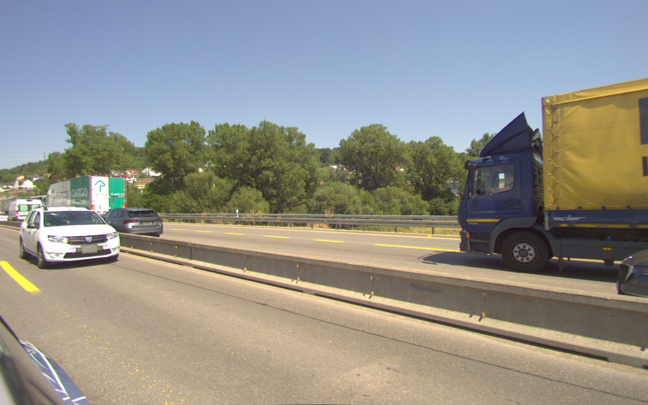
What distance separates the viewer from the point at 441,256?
9026mm

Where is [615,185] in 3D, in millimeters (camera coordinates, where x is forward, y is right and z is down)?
(6077, 5351, -278)

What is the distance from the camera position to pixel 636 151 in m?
5.93

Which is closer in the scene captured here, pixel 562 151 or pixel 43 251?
pixel 562 151

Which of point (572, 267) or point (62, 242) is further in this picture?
point (62, 242)

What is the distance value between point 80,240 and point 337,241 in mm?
8349

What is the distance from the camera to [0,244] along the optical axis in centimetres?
1366

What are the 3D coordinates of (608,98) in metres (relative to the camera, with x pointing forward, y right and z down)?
(6.20, 5.32, -1.84)

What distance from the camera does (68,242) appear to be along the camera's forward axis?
949cm

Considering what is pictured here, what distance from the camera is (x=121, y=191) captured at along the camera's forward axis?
27585 mm

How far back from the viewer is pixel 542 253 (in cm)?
691

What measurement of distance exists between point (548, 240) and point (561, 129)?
278 cm

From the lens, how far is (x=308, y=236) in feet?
52.9

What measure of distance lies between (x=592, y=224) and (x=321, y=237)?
10152 millimetres

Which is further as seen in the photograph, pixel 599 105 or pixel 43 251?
pixel 43 251

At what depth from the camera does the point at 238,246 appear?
11.8 m

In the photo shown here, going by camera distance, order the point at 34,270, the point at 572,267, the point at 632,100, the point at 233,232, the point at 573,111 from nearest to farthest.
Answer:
1. the point at 632,100
2. the point at 573,111
3. the point at 572,267
4. the point at 34,270
5. the point at 233,232

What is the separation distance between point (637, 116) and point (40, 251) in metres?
13.8

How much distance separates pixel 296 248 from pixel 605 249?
26.0 feet

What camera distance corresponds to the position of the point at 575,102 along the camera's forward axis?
6382 millimetres

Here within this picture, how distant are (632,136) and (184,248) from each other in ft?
31.0

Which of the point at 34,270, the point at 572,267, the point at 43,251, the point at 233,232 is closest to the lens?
the point at 572,267

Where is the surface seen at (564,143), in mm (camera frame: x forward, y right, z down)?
(8087, 5902, -1340)
